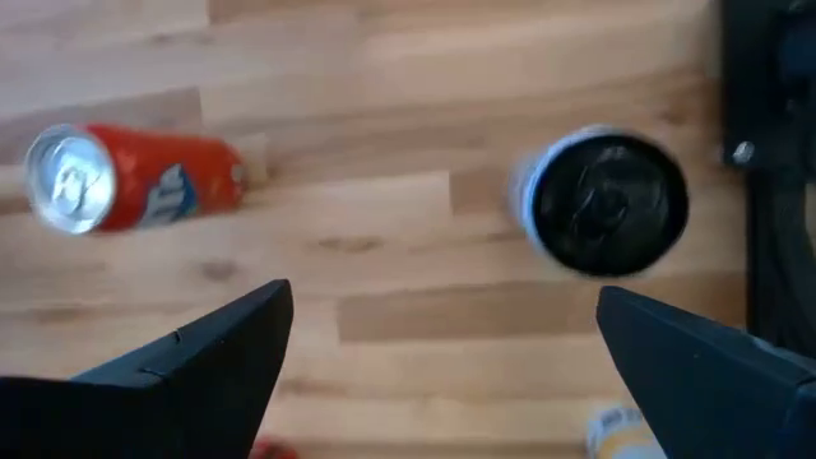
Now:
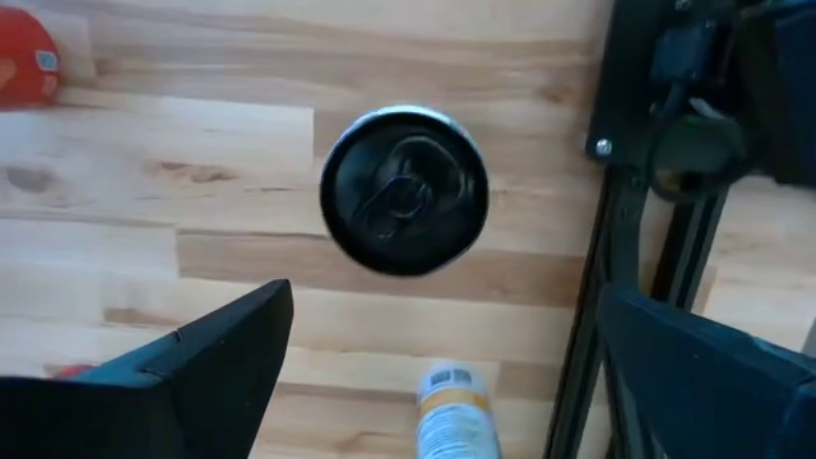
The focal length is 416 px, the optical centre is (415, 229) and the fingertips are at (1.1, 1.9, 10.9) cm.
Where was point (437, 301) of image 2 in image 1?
[591, 337]
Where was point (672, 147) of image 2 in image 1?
out of view
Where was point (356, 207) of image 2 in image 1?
[564, 222]
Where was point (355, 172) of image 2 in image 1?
[559, 192]
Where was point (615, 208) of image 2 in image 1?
[772, 210]
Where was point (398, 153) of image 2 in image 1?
[596, 170]
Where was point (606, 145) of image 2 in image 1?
[745, 150]
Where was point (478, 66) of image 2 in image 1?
[598, 106]
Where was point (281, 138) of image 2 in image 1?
[421, 202]
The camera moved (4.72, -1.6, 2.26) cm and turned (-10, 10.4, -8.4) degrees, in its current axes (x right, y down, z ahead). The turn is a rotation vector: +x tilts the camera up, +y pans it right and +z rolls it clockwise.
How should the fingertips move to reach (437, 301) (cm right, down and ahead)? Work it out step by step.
Same point in image 1: (591, 337)
Lens distortion: small
Corrected for the turn = (591, 337) rotated by (10, -10.4, 8.4) degrees = (493, 276)
Shift in x = 493 - 437 = 56 px
Pixels from centre = 493 - 415 = 78 px
Depth = (focal length * move right - pixels from centre * move ahead) / shift = (416 * 4.72 - 78 * 2.26) / 56 = (1963.52 - 176.28) / 56 = 1787.24 / 56 = 31.9 cm
Right of the camera = (x - centre x) * depth / focal length = (437 - 415) * 31.9 / 416 = 1.7 cm
Down from the camera = (y - centre y) * depth / focal length = (301 - 229) * 31.9 / 416 = 5.5 cm
From the fingertips = (right, down, depth) - fingertips = (1.7, 5.5, 31.9) - (1.1, 1.9, 10.9) = (0.6, 3.6, 21.0) cm
Between the fingers? no
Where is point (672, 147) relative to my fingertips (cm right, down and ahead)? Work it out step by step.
Same point in image 1: out of view, so can't triangulate
Estimated depth: about 25.6 cm
Right of the camera: about 16.0 cm
Down from the camera: about -5.1 cm
From the fingertips = (right, down, depth) - fingertips = (16.0, -5.1, 25.6) - (1.1, 1.9, 10.9) = (14.9, -7.0, 14.7) cm
Between the fingers? no
